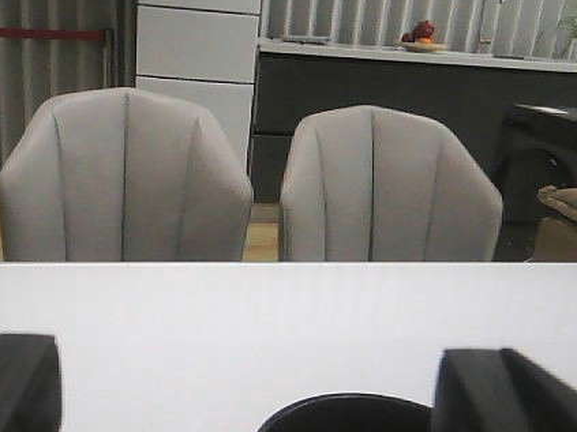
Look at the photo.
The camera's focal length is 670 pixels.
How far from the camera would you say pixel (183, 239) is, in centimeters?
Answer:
134.4 cm
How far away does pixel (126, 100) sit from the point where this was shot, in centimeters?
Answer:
136.5 cm
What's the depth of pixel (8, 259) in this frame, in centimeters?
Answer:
121.6 cm
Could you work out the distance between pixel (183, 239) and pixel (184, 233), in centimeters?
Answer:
1.2 cm
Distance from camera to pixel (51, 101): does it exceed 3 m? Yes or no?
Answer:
No
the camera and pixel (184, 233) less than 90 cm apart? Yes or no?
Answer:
No
